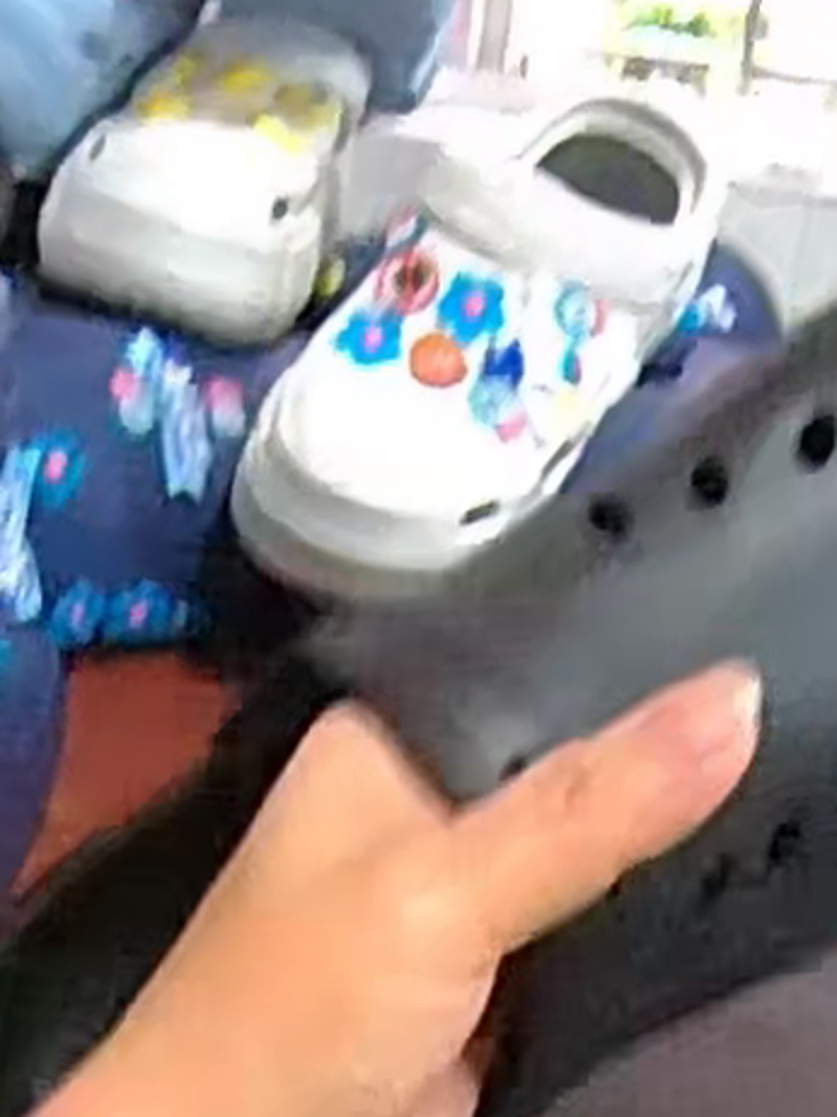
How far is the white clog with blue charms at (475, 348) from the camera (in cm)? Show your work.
Edges: (649, 102), (303, 591)
Physical size ≈ 22.1 cm
Apparent size = √((649 − 303)² + (591 − 102)²) = 599 px
Focal length ≈ 1820 px
Depth = focal length × physical size ÷ apparent size = 1820 × 22.1 ÷ 599 = 67.1 cm
